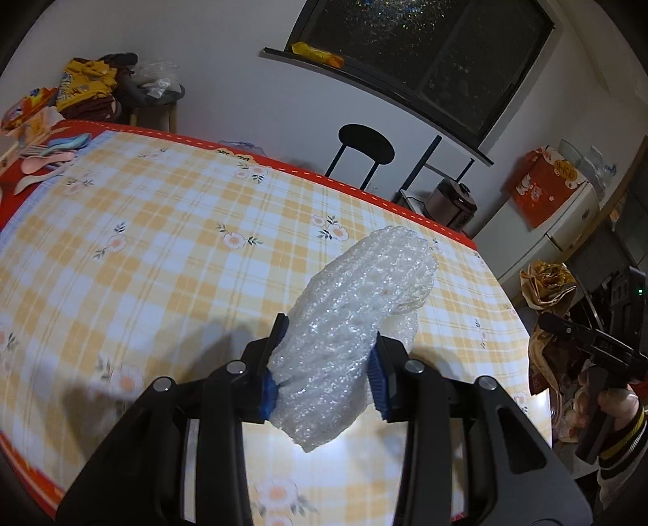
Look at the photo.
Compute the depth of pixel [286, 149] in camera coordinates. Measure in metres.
1.205 m

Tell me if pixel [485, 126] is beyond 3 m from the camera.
nope

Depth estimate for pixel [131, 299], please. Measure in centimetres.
20.8 cm

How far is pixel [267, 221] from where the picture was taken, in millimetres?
370 mm

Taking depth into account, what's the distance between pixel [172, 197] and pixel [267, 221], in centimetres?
15.7 cm

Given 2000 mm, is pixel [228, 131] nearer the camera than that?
yep

